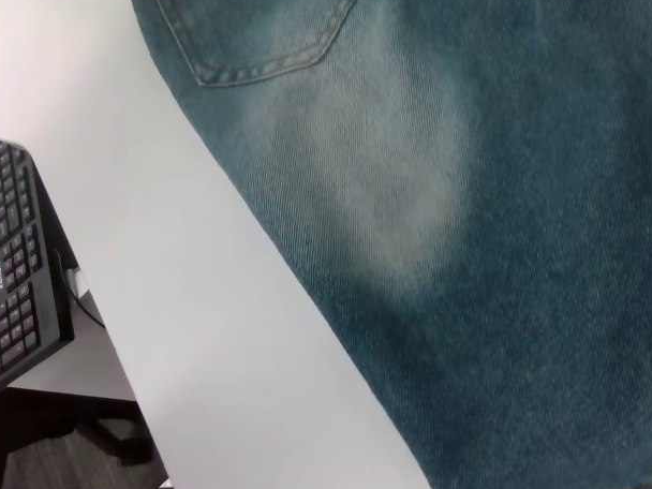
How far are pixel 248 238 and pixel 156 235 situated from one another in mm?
59

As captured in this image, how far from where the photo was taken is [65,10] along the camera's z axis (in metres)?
0.432

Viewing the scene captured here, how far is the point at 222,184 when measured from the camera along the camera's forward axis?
313mm

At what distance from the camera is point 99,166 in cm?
36.6

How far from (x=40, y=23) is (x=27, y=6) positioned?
0.029 metres

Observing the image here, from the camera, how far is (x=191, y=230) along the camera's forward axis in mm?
315

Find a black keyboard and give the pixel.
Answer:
[20, 268]

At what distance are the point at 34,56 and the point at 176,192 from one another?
0.187m

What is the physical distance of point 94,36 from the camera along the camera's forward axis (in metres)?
0.404

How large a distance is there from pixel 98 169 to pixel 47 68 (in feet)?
0.346

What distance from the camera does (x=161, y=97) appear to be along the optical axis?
1.168 ft

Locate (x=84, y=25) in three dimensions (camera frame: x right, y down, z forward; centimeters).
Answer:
(-15.2, -13.8, 41.5)

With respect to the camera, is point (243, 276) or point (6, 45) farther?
point (6, 45)

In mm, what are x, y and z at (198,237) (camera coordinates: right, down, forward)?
(-61, -3, 311)

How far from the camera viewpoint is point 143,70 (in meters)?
0.371

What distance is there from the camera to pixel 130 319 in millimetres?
318
